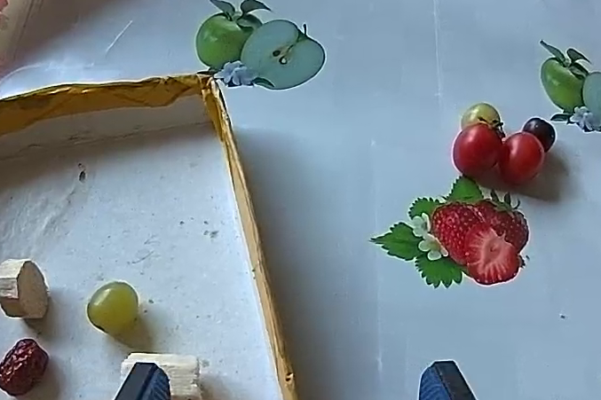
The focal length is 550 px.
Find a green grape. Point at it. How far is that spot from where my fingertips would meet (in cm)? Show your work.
Where the fingertips would meet: at (292, 375), depth ≈ 13.1 cm
Green grape: at (115, 301), depth ≈ 25.1 cm
Ahead = object depth - fingertip depth = 25.1 - 13.1 = 12.0 cm
Right of the fingertips ≈ -8.5 cm
Down from the fingertips ≈ -0.2 cm
Distance = √(ahead² + right² + down²) = √(12.0² + (-8.5)² + (-0.2)²) = 14.7 cm
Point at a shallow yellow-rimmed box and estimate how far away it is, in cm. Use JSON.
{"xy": [100, 181], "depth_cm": 31.0}
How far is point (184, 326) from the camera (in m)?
0.26
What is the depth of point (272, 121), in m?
0.34
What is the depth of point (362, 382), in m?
0.26
